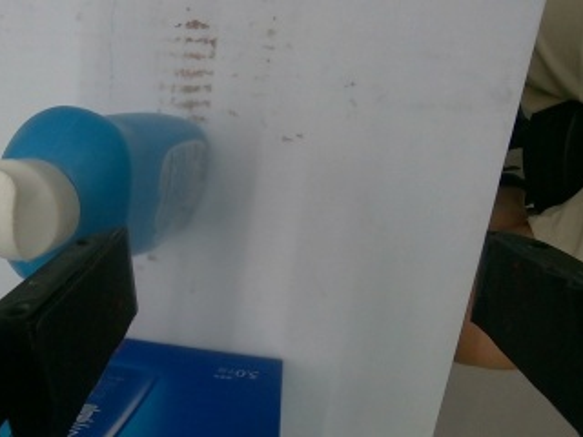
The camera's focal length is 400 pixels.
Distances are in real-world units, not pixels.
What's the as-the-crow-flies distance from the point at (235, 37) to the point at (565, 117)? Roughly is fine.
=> 0.39 m
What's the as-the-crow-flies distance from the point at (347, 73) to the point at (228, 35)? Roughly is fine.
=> 0.10 m
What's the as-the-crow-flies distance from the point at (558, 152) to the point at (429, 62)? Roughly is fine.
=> 0.26 m
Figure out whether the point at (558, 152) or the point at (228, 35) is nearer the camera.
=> the point at (228, 35)
